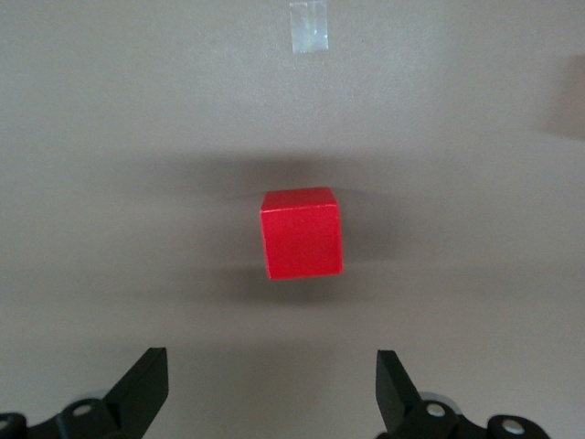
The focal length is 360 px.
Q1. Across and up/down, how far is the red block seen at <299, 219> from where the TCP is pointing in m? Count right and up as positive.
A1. 0.013, 0.060

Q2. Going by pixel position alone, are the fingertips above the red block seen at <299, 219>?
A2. no

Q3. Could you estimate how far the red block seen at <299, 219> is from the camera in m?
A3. 0.218

